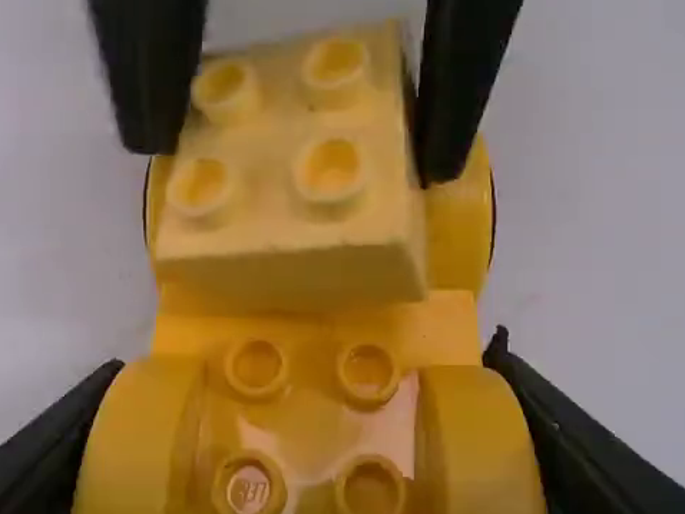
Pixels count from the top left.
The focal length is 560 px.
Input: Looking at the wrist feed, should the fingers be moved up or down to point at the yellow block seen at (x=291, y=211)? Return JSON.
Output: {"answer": "up"}
